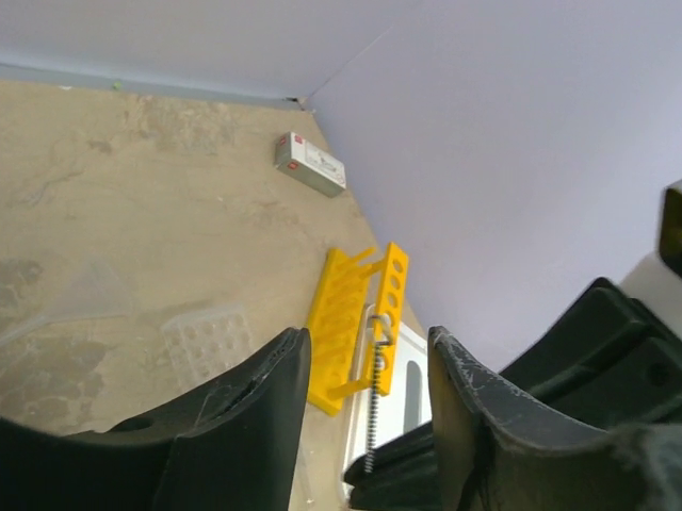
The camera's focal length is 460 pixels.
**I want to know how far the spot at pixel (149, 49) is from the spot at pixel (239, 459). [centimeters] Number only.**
57.4

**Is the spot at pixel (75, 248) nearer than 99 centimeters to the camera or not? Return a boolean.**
True

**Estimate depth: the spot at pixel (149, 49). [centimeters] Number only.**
54.4

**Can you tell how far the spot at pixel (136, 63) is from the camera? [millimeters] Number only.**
554

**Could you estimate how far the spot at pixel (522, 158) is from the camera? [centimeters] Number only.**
66.1

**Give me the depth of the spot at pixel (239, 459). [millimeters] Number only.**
77

